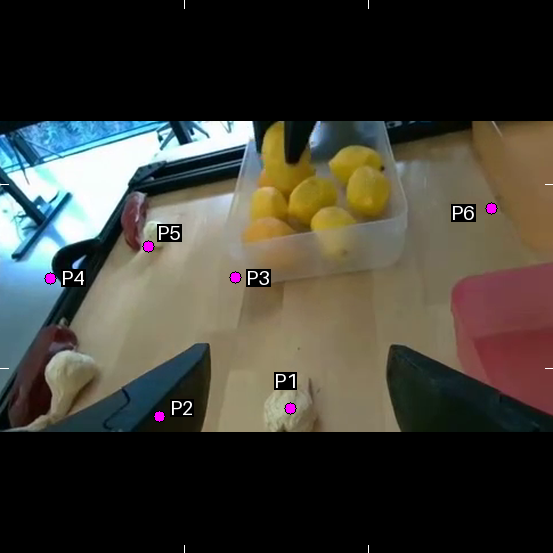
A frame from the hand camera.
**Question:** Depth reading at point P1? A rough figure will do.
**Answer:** Its depth is about 27 cm.

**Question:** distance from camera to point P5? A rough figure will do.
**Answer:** That's 54 cm.

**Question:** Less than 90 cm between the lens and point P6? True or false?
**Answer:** true

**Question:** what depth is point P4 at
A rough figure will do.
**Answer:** It's roughly 224 cm from the lens.

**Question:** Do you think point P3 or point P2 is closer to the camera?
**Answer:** Point P2.

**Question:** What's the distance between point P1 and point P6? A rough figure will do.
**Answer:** My estimate is 31 cm.

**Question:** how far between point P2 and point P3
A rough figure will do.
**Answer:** Around 38 cm.

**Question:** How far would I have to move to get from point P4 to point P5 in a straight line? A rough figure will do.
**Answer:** 209 cm

